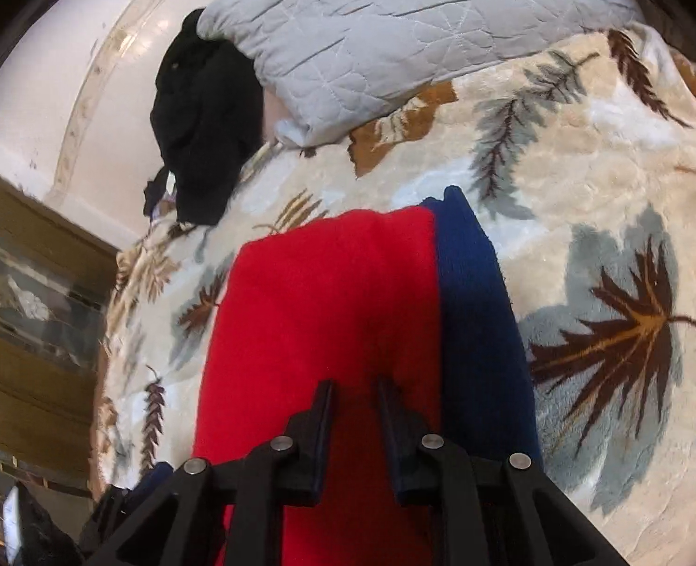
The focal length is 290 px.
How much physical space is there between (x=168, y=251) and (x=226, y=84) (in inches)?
12.78

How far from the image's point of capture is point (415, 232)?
0.459ft

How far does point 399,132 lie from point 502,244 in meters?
0.152

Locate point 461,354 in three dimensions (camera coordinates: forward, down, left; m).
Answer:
(0.106, 0.028, -0.046)

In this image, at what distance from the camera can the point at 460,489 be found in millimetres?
53

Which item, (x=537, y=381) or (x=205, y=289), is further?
(x=205, y=289)

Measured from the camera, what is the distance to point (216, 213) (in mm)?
410

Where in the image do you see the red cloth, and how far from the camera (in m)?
[319, 337], 0.135 m

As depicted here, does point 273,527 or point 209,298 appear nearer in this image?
point 273,527

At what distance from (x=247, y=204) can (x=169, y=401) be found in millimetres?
272

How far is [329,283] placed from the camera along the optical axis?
14.5 centimetres

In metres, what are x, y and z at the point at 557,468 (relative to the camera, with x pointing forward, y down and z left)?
(0.079, 0.077, -0.092)

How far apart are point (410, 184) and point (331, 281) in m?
0.112

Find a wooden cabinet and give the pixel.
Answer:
(25, 310)

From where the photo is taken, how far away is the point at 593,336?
0.097m

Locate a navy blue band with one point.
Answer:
(479, 319)

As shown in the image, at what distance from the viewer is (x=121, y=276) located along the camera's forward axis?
0.610 m

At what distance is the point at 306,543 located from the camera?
8.2cm

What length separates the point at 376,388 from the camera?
0.360 feet

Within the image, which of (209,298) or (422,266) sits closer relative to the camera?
(422,266)
